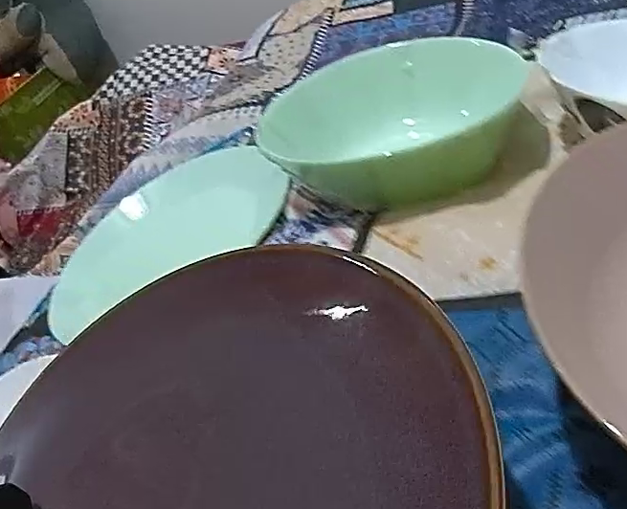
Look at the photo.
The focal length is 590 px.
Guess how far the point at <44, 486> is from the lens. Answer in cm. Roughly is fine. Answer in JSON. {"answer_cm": 18}
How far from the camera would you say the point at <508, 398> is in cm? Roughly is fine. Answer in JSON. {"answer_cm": 18}
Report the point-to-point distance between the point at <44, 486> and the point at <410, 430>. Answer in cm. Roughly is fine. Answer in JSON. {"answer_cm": 14}
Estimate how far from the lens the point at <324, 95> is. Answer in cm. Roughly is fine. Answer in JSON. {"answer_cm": 36}
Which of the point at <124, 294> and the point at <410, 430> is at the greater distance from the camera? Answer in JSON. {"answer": "point at <124, 294>"}
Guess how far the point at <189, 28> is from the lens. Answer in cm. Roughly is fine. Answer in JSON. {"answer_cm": 170}
